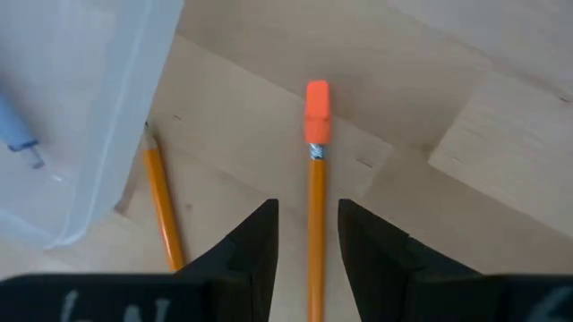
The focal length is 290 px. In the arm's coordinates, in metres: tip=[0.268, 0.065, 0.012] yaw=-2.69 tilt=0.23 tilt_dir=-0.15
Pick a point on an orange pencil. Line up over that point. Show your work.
Orange pencil: pixel (318, 180)
Where the gripper would land: (318, 193)
Gap right in the image ≈ -0.001 m
Gap up in the image ≈ 0.006 m
Image right, in the arm's axes = (cos(yaw), sin(yaw)) = (cos(-2.69), sin(-2.69)) = (-0.900, -0.436)
Image up, in the arm's axes = (-sin(yaw), cos(yaw)) = (0.436, -0.900)
Move = gap right * image right + gap up * image up = -0.001 * (-0.900, -0.436) + 0.006 * (0.436, -0.900) = (0.004, -0.005) m
Goal = tip + move = (0.268, 0.065) + (0.004, -0.005) = (0.272, 0.060) m
Distance to move = sqrt(0.004^2 + (-0.005)^2) = 0.006 m
Lined up to begin with (within 0.02 m)? 0.006 < 0.02, so yes
